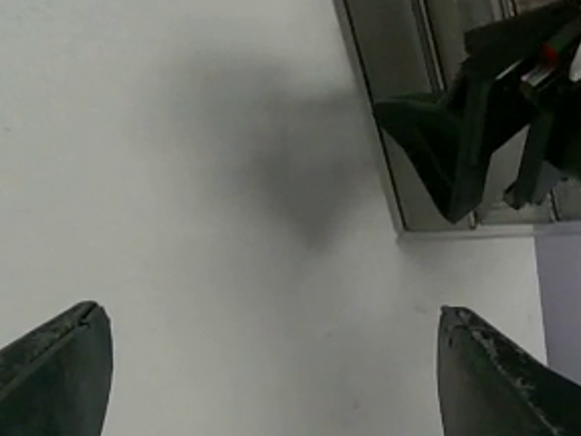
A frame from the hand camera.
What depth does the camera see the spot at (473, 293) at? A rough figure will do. 63 centimeters.
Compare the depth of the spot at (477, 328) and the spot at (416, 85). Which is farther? Looks like the spot at (416, 85).
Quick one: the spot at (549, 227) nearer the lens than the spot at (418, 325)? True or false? True
